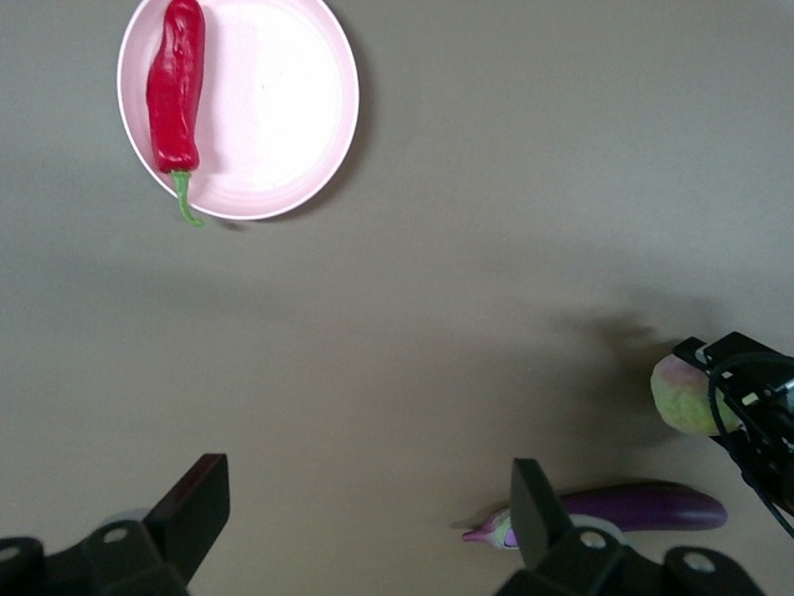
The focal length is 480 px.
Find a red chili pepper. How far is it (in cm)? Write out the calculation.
Location: (175, 80)
Edge pixels: (149, 112), (196, 112)
Size in pixels = 196 - 149 = 47 px
Real size: about 3.5 cm
Distance = focal length * real size / size in pixels = 480 * 3.5 / 47 = 35.7 cm
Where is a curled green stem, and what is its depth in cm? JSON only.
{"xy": [180, 176], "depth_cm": 39.2}
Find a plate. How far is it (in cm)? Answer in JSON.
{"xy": [277, 118], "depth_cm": 40.7}
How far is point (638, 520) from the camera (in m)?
0.44
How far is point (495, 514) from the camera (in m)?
0.48
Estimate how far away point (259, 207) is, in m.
0.41
